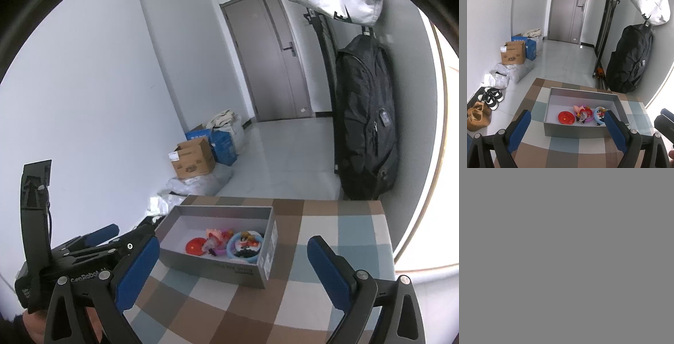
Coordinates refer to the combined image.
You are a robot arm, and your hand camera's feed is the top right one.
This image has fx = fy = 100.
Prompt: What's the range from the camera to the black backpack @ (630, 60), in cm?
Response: 41.8 centimeters

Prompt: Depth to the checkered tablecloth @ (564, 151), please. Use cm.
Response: 16.5 centimeters

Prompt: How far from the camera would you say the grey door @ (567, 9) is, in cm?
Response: 180.0 centimeters

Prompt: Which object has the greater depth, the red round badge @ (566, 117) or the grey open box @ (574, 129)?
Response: the red round badge

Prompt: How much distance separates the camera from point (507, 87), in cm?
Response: 81.4 centimeters

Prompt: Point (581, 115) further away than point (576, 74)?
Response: no

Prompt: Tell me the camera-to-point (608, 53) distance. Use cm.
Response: 113.9 centimeters

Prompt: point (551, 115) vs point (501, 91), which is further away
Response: point (501, 91)

